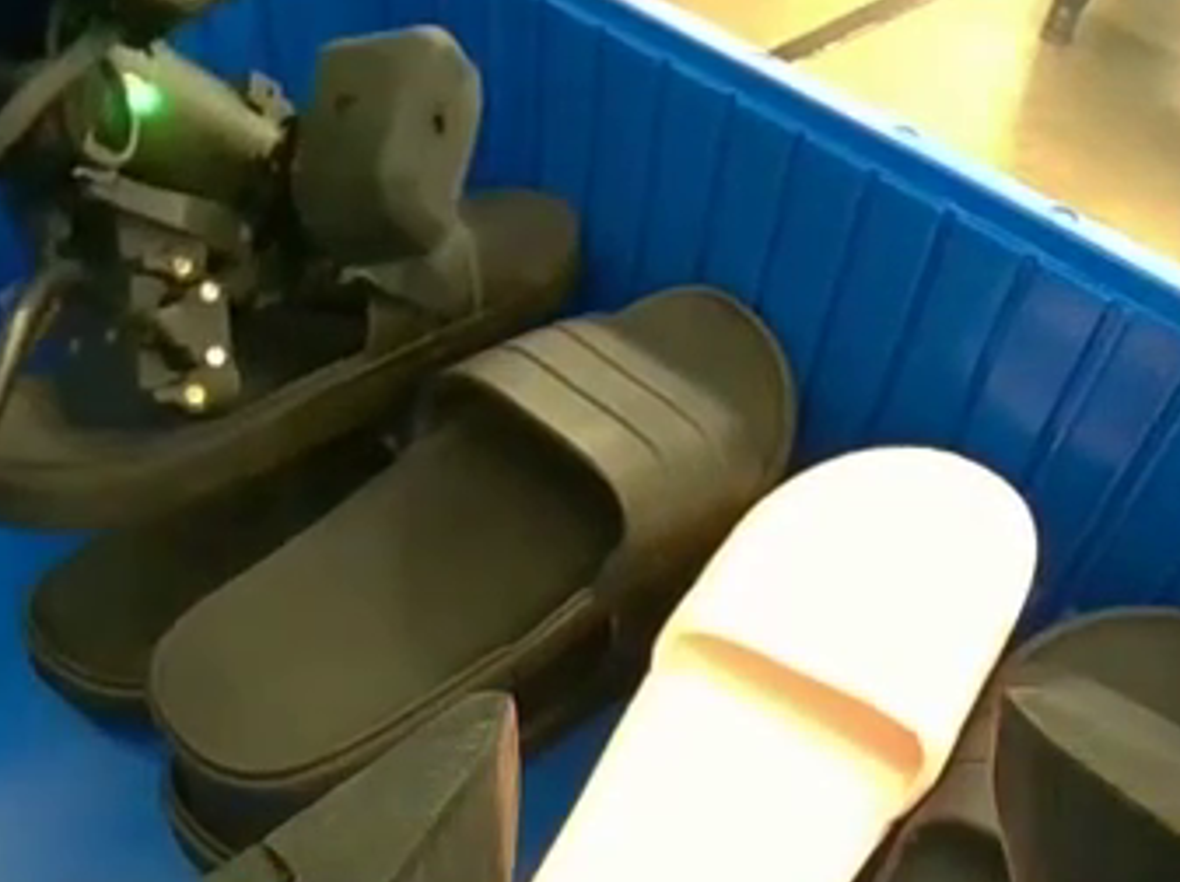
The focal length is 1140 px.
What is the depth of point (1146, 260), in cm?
36.4
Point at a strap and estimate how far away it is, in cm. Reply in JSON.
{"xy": [660, 439], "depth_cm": 37.9}
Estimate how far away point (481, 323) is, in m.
0.44
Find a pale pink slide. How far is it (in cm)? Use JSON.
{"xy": [838, 631], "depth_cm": 35.8}
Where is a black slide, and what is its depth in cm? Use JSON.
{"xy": [505, 561], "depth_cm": 38.6}
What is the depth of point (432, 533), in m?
0.39
